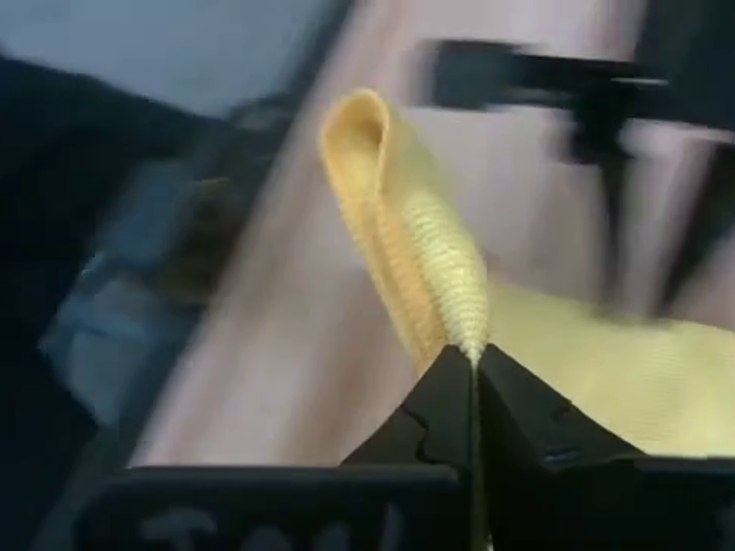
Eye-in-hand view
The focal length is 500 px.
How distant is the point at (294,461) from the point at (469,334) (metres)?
It comes to 0.134 metres.
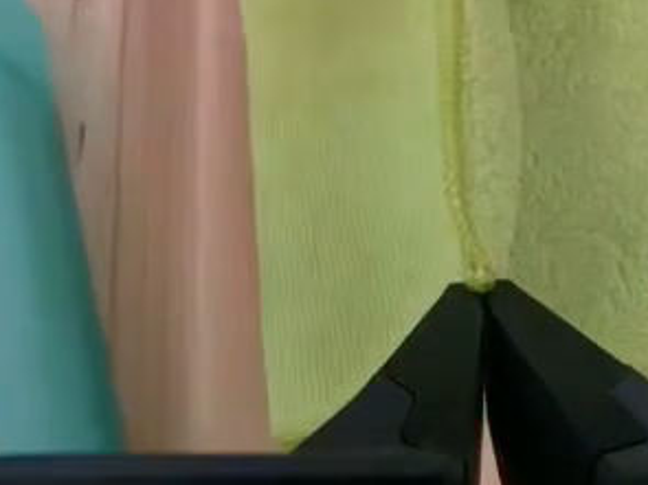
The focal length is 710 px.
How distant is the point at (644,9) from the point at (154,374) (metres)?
It comes to 0.193 metres.
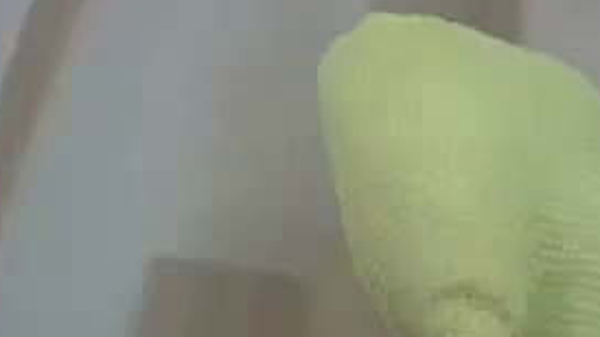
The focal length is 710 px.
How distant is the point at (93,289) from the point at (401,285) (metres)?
It comes to 0.085 metres.
